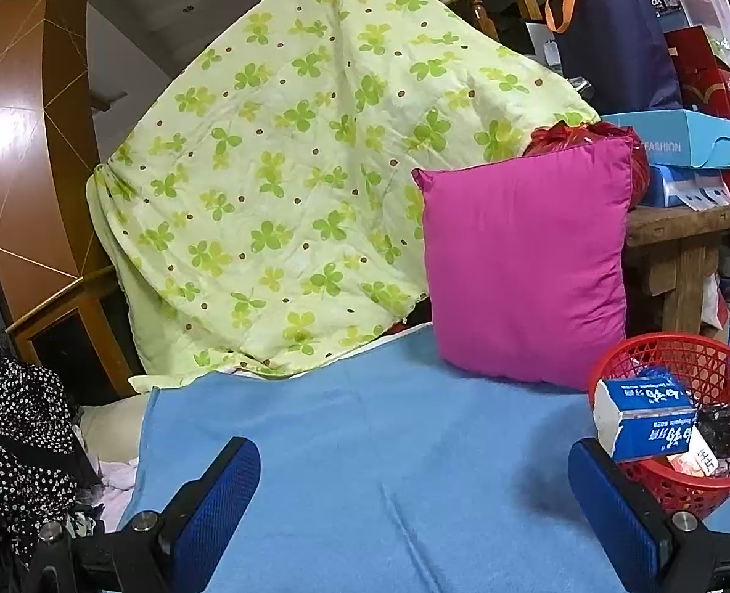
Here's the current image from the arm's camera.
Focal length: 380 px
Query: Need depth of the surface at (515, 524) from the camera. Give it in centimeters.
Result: The depth is 33.8 centimetres.
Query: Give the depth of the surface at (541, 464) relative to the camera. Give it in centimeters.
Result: I'd estimate 41.0 centimetres.
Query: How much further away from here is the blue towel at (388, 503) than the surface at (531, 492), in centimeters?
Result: The blue towel at (388, 503) is farther by 5.8 centimetres.
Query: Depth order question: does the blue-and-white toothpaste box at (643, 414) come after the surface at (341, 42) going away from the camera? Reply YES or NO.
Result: NO
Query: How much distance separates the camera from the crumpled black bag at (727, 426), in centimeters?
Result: 24.2 centimetres or so.
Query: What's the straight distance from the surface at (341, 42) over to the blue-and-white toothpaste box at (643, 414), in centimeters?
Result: roughly 122.8 centimetres
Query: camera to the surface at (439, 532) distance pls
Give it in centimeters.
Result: The camera is 36.5 centimetres from the surface at (439, 532).
